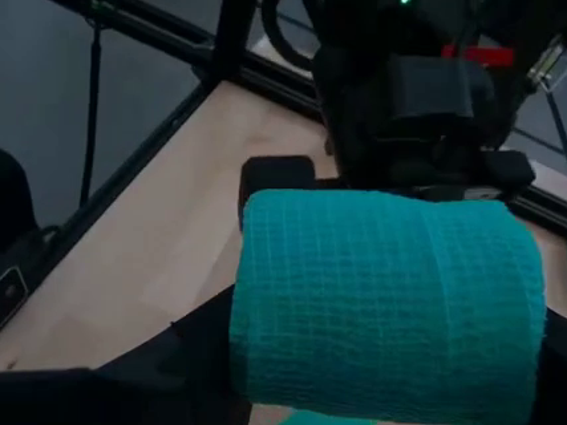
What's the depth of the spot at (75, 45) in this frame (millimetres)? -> ~1842 mm
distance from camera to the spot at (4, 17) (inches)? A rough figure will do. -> ~72 in
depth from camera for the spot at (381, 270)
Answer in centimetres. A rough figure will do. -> ~7 cm
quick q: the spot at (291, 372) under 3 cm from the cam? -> no
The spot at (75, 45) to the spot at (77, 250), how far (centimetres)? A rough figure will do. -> ~174 cm
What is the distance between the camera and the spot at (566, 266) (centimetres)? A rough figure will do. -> ~60 cm
